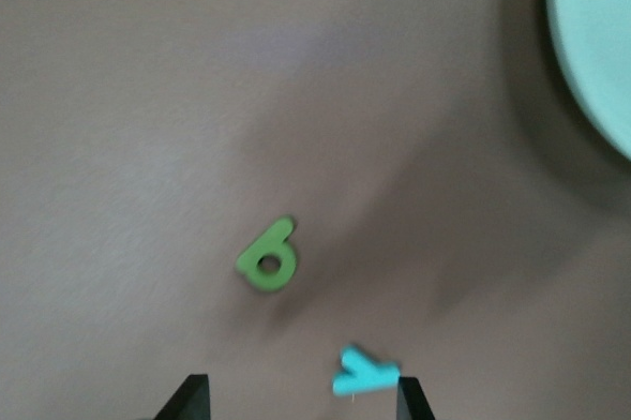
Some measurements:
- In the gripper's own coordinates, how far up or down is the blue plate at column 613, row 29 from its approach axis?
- Up: 15.3 cm.
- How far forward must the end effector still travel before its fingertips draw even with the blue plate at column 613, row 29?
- 3.9 cm.
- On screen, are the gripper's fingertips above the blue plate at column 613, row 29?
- No.
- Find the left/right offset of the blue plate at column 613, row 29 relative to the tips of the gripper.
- Right: 13.8 cm.
